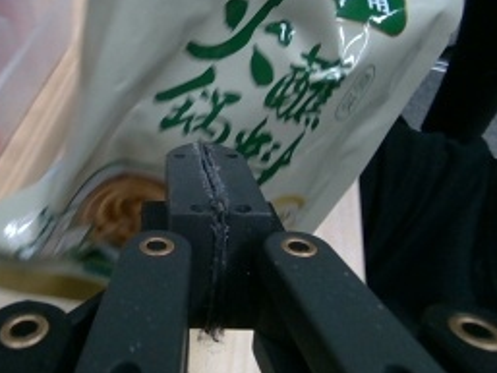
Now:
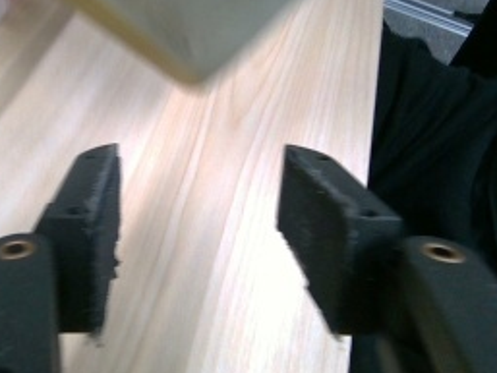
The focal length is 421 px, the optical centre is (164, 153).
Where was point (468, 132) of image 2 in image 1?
[457, 204]
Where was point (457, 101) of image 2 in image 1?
[439, 172]
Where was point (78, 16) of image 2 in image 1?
[62, 157]
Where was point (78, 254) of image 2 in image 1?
on the gripper
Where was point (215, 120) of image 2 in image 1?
hidden
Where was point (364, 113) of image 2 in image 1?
[352, 218]
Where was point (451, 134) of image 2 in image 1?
[440, 208]
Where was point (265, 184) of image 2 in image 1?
hidden
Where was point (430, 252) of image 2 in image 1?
on the gripper
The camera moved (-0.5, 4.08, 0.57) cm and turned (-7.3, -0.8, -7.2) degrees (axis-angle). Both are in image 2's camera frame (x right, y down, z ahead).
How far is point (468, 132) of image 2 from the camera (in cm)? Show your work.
Same point in image 1: (457, 204)
Lens distortion: small
Corrected for the turn = (457, 204) rotated by (7.3, 0.8, 7.2) degrees = (457, 187)
Disparity in y = 187 - 132 = 55 px
Pixels from centre = 187 - 153 = 34 px
Depth = (focal length * move down - pixels from centre * move ahead) / disparity = (421 * 4.08 - 34 * 0.57) / 55 = (1717.68 - 19.38) / 55 = 1698.3 / 55 = 30.9 cm
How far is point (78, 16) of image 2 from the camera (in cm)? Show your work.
Same point in image 1: (62, 157)
Lens distortion: small
Corrected for the turn = (62, 157) rotated by (7.3, 0.8, 7.2) degrees = (71, 91)
Disparity in y = 91 - 16 = 75 px
Pixels from centre = 91 - 153 = -62 px
Depth = (focal length * move down - pixels from centre * move ahead) / disparity = (421 * 4.08 - (-62) * 0.57) / 75 = (1717.68 - (-35.34)) / 75 = 1753.02 / 75 = 23.4 cm
